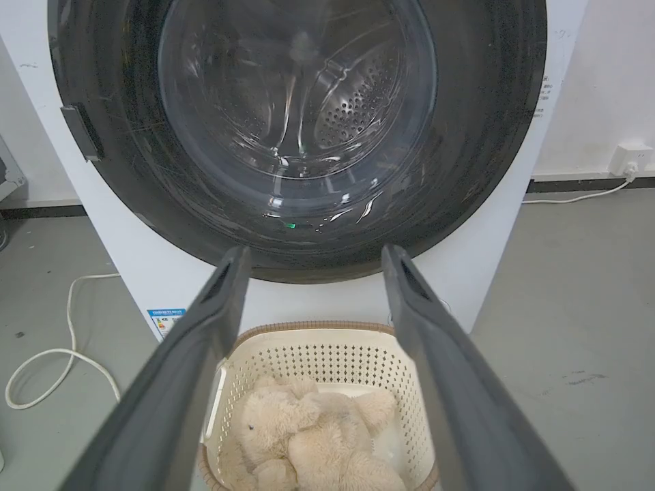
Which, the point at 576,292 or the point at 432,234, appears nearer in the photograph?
the point at 432,234

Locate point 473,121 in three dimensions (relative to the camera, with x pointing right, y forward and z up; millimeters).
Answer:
(157, 355, 134)

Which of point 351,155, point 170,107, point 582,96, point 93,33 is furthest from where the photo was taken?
point 582,96

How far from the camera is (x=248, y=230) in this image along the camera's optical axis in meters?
0.439

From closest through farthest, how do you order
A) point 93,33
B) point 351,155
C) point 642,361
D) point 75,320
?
point 93,33, point 351,155, point 642,361, point 75,320

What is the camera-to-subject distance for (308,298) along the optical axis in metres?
0.564

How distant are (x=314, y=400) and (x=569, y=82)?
39.61 inches

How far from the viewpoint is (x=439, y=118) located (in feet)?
1.189

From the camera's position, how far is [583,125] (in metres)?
0.934

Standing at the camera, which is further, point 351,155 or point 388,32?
point 351,155

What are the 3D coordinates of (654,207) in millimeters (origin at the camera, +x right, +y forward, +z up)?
(999, 983, 115)

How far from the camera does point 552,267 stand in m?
0.818

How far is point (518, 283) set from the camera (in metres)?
0.786

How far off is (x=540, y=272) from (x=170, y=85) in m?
0.863

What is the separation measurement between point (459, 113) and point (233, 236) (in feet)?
1.012

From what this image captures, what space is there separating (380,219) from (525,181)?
20.0 centimetres

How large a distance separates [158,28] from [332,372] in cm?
53.9

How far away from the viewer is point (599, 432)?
52.8cm

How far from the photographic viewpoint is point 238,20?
0.338m

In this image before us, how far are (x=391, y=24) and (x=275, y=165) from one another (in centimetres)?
21.9

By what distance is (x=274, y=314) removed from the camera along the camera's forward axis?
0.588 meters

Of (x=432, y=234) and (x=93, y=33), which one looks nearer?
(x=93, y=33)

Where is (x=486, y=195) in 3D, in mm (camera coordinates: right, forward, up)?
(187, 392, 59)
